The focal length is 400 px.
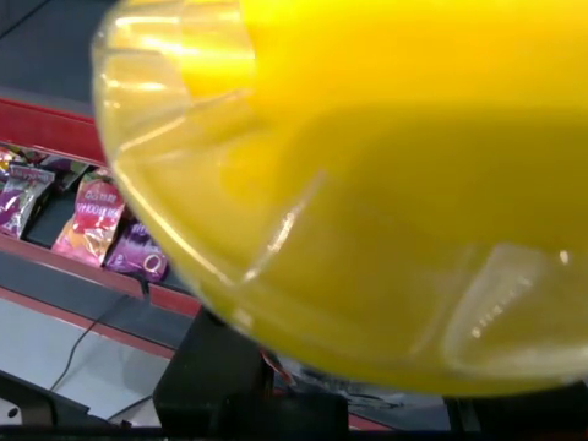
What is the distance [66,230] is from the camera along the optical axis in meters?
0.772

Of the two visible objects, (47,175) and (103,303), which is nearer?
(47,175)

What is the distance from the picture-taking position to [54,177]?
0.821 metres

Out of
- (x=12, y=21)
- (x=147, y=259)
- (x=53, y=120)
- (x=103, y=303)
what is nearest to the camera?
(x=53, y=120)

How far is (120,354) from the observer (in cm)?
109.9

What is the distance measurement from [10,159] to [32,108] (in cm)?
66.8

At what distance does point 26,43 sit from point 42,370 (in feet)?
3.255

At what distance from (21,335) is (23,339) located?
0.055 ft

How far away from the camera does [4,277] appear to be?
1.178 m

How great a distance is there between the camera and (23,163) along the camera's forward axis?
864 millimetres

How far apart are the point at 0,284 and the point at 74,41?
105.5 cm

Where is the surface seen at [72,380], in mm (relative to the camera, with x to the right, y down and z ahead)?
(-575, 418, 1086)

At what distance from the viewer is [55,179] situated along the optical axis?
2.725ft

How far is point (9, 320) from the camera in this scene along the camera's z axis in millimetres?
1172

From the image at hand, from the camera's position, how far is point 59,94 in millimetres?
334

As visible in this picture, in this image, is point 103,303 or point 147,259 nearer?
point 147,259

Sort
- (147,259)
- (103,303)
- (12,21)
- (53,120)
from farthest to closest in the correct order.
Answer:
(103,303) > (147,259) > (12,21) > (53,120)

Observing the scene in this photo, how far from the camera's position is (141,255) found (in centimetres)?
71.8

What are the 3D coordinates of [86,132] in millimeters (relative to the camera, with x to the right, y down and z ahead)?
(-160, -68, 321)

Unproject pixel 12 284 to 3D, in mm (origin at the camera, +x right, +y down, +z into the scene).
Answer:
(-777, 179, 1164)

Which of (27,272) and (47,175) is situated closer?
(47,175)

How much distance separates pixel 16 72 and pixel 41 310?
0.970 metres

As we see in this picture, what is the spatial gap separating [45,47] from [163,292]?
16.84 inches
